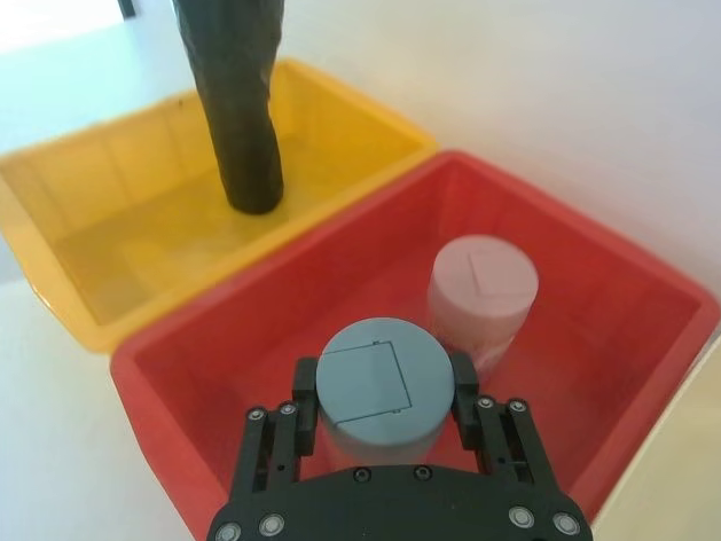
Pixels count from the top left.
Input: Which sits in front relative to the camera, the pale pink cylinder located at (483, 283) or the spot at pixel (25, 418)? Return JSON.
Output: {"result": "pale pink cylinder located at (483, 283)"}
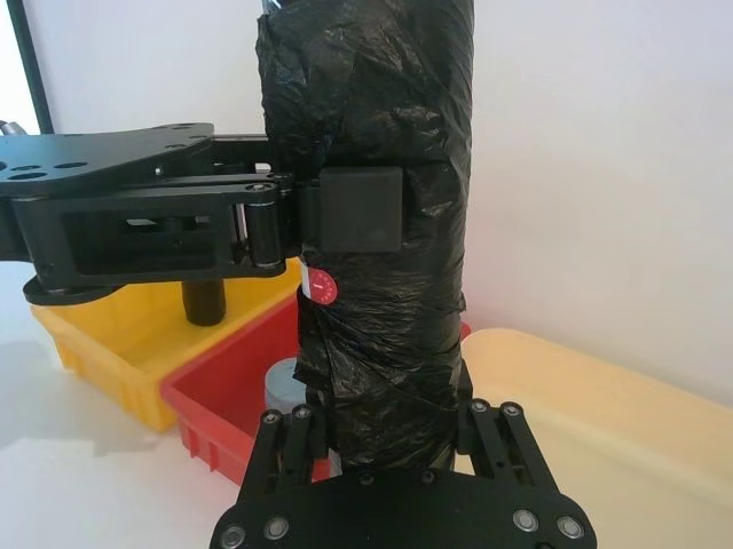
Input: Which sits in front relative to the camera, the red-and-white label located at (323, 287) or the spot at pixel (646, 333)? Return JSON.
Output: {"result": "red-and-white label located at (323, 287)"}
